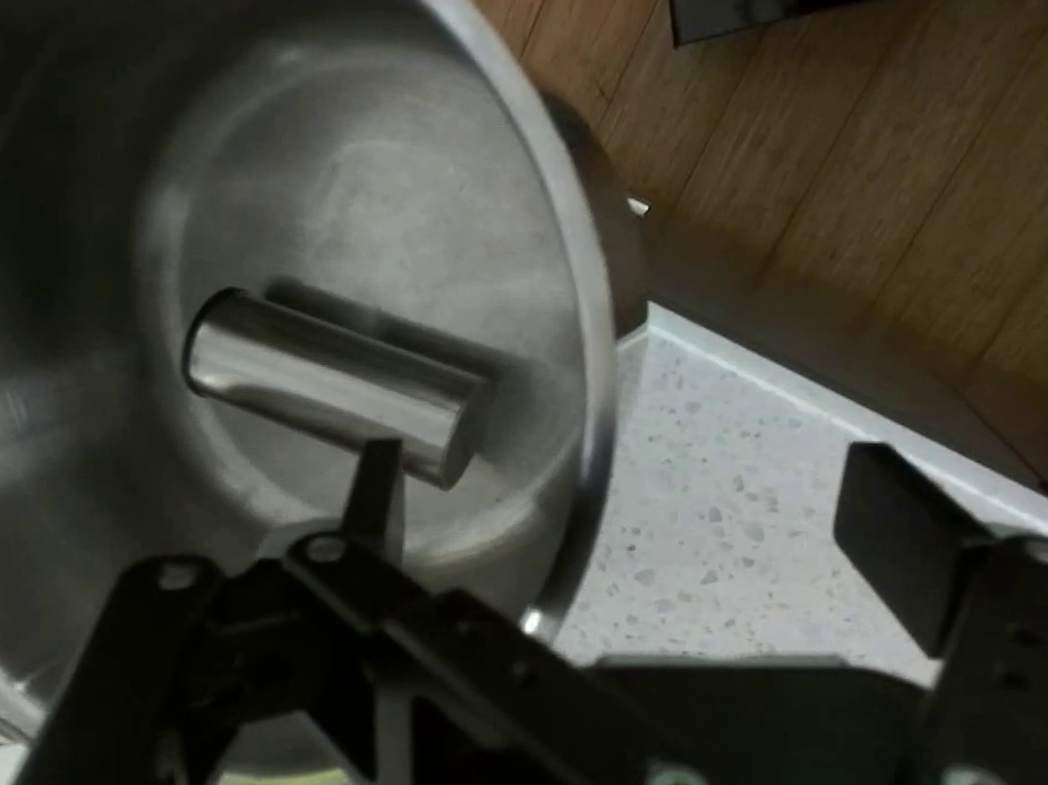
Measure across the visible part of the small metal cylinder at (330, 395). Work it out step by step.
True size ≈ 2.9 cm
Edge pixels: (316, 435), (355, 333)
Size in the image = √((355 - 316)² + (435 - 333)²) = 109 px
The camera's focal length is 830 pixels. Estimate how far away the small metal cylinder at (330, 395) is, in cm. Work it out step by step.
Depth = focal length × true size / size in the image = 830 × 2.9 / 109 = 22.1 cm
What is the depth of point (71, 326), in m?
0.234
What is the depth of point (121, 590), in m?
0.105
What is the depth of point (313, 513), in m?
0.257
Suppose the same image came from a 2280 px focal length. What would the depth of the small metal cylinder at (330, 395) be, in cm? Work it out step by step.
Depth = focal length × true size / size in the image = 2280 × 2.9 / 109 = 60.7 cm
